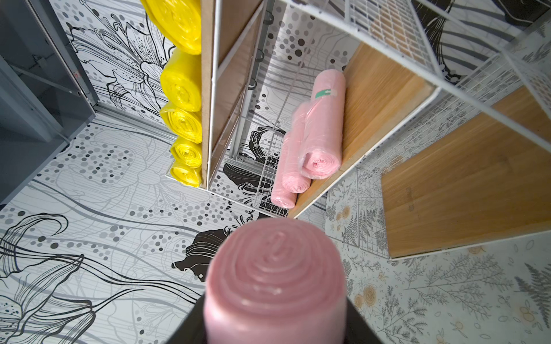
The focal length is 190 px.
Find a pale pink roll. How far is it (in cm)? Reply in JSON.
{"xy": [320, 156], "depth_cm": 23.0}
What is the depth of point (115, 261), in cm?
54.7
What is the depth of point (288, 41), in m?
0.43
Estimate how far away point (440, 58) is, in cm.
39.4
